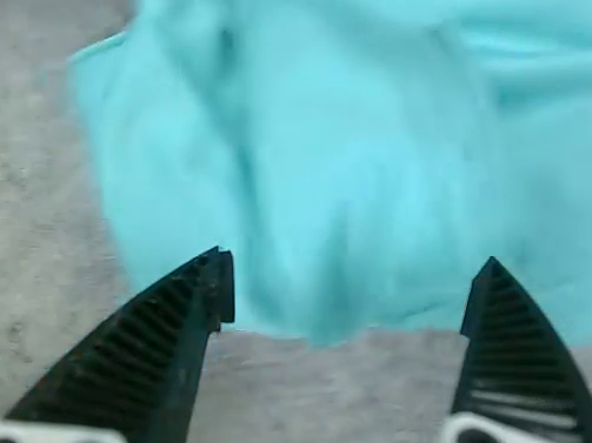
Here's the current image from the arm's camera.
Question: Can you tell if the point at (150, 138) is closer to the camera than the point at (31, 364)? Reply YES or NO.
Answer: YES

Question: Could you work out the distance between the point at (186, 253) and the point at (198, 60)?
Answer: about 7.6 centimeters

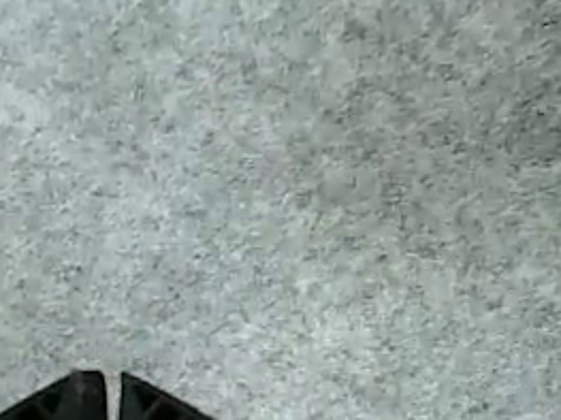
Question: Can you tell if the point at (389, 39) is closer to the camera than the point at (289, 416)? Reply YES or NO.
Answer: YES

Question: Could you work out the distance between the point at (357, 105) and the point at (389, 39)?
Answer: about 1.3 centimeters

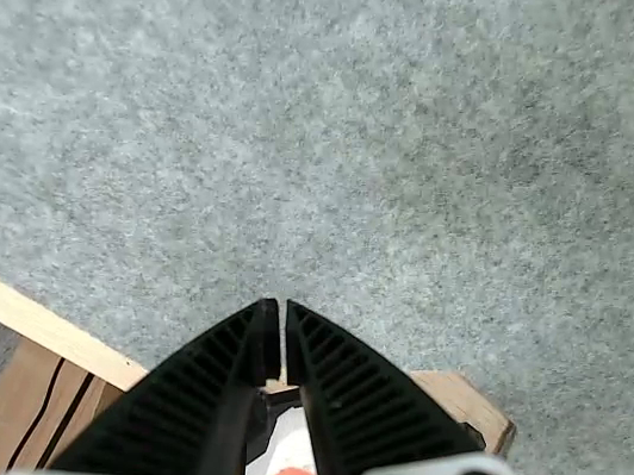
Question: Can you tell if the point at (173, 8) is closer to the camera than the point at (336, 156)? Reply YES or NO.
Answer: YES

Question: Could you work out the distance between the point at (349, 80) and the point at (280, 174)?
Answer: about 3.9 centimeters

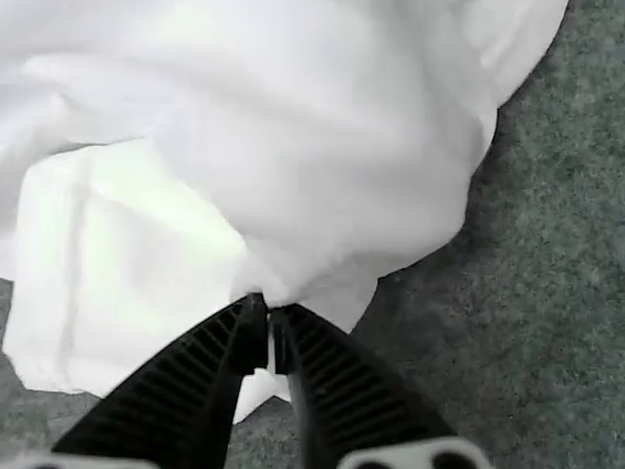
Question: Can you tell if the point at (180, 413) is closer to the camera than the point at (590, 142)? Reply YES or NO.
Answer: YES

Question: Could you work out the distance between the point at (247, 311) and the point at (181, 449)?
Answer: about 4.7 centimeters

